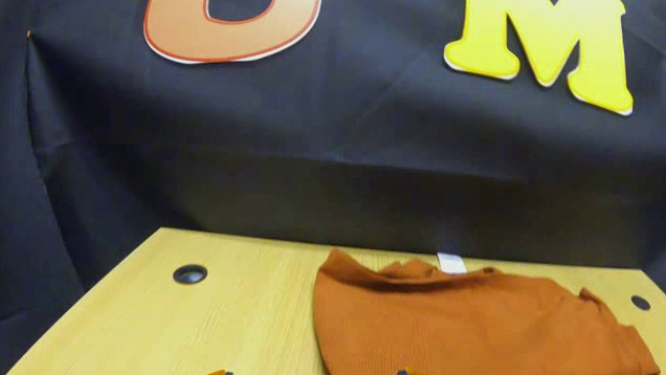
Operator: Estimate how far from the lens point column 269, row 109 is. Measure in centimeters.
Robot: 44.1cm.
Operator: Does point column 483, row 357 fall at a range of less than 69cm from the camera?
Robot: Yes.
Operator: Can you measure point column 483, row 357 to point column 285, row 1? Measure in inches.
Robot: 21.5in.
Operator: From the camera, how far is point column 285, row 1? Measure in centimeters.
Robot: 38.8cm.
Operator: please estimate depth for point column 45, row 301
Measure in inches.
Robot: 16.6in.
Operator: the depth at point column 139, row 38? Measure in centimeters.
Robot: 39.9cm.
